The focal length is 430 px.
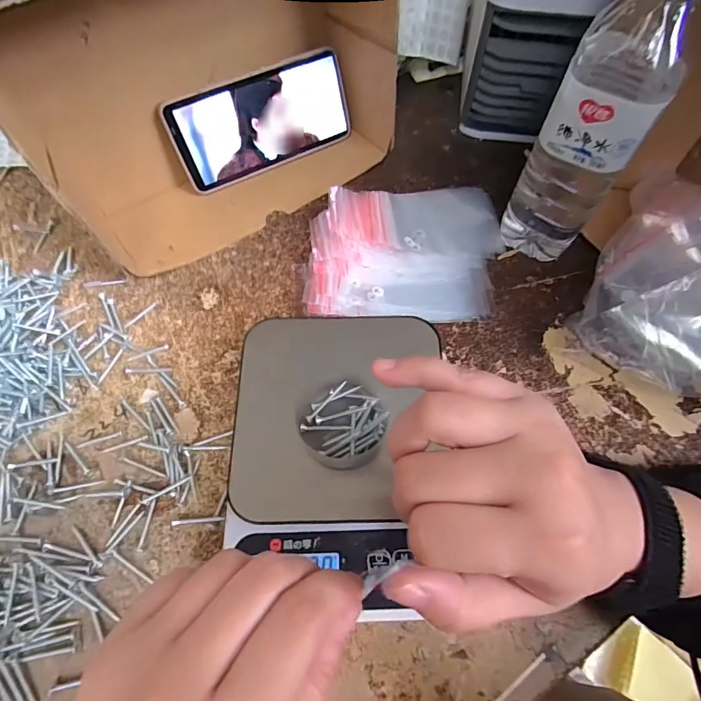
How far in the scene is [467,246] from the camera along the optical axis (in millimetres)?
374

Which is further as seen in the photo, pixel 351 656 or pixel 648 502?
pixel 351 656

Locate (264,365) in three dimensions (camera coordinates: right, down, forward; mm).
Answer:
(-59, 10, 300)

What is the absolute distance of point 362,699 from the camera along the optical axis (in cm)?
24.3

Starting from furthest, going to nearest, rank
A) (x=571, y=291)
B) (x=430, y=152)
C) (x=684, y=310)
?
1. (x=430, y=152)
2. (x=571, y=291)
3. (x=684, y=310)

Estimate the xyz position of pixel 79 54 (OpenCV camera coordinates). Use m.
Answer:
(-0.192, -0.210, 0.309)

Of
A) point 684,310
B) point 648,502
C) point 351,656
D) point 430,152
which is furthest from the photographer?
point 430,152

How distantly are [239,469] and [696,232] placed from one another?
1.384 feet

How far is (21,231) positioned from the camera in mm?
394

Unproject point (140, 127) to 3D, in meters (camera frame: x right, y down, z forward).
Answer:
(-0.176, -0.188, 0.366)

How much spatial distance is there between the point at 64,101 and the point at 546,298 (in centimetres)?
40.4

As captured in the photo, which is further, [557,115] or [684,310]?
[684,310]

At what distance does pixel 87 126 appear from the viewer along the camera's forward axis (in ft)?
1.123

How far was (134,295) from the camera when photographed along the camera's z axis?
363mm

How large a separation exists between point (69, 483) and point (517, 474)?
0.976 ft

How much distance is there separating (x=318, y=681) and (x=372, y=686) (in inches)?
4.98

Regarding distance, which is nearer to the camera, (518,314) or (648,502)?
(648,502)

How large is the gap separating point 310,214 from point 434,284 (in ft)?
0.448

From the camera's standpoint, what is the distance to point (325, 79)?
0.397m

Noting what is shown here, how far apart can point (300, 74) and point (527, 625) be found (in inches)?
18.04

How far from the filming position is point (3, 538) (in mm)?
278

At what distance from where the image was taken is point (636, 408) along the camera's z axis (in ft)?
1.037

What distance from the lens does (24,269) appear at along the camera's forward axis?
14.76 inches
